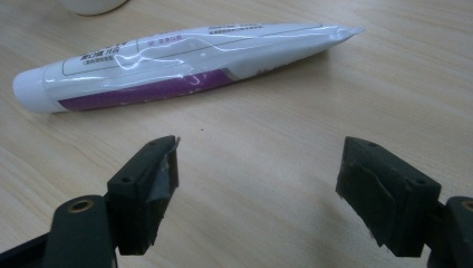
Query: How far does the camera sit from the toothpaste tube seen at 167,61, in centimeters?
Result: 14.4
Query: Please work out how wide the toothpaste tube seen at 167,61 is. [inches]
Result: 1.4
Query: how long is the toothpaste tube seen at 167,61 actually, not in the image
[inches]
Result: 7.9
